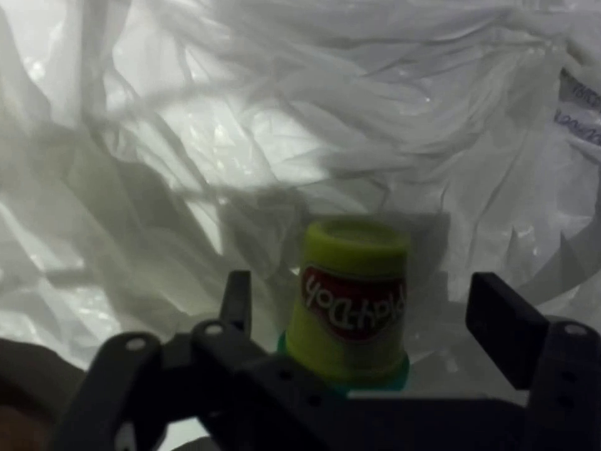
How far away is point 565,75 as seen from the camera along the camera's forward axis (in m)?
0.159

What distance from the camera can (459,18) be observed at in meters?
0.151

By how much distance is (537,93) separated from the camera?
0.523 ft

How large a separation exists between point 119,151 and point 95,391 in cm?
8.9

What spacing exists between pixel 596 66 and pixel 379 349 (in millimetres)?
117

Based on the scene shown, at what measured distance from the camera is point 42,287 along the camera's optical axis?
125 mm

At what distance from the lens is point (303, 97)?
159mm

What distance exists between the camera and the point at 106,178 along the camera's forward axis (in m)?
0.151

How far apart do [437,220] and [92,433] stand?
140mm

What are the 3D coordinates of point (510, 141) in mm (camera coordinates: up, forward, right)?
(30, 168, 75)

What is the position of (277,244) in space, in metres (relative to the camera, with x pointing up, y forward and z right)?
(-0.008, 0.182, -0.009)

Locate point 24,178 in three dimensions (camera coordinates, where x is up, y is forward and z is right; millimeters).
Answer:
(13, 123, -76)

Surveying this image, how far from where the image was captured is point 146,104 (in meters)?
0.155

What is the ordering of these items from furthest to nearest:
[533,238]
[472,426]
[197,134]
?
[533,238]
[197,134]
[472,426]

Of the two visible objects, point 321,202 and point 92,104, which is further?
point 321,202

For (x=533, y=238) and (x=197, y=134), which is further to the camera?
(x=533, y=238)

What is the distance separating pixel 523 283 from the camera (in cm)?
19.2

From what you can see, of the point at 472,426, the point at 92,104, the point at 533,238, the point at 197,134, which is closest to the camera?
the point at 472,426

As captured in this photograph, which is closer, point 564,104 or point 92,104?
point 92,104

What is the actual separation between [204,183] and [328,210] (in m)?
0.048

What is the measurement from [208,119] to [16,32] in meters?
0.061

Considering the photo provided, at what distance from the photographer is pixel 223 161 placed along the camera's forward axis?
6.63 inches

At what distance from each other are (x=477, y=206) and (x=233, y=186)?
0.093 meters
